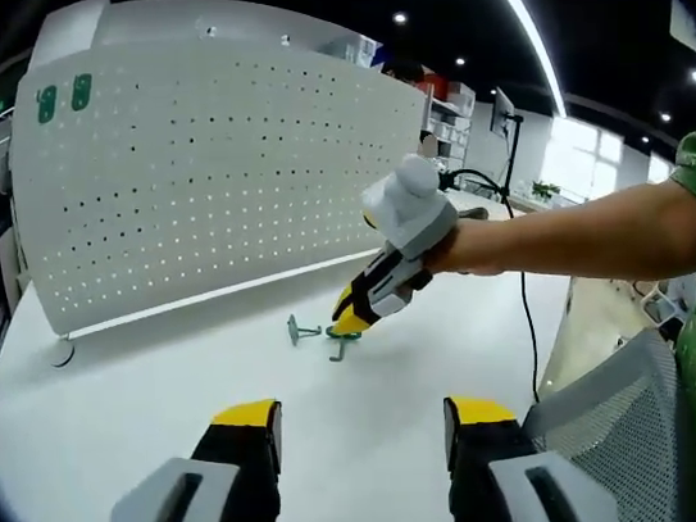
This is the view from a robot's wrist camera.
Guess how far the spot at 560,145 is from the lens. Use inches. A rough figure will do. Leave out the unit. 148
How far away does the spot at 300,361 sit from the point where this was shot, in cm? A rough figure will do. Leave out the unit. 29
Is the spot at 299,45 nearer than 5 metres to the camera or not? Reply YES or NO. YES
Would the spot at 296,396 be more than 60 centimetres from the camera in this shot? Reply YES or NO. NO
